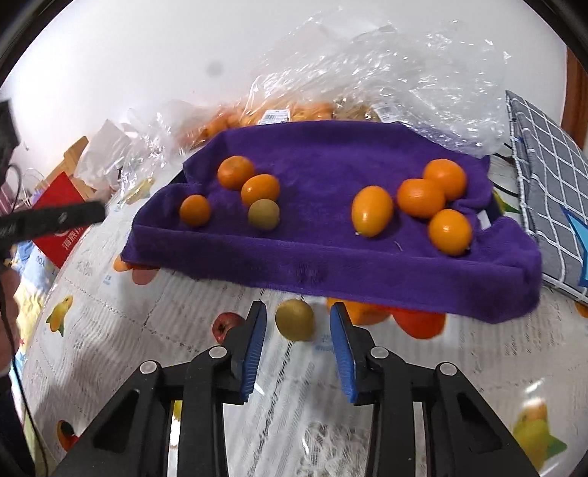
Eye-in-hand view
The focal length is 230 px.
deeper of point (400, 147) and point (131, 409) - point (400, 147)
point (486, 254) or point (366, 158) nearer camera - point (486, 254)
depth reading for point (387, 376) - 0.061 m
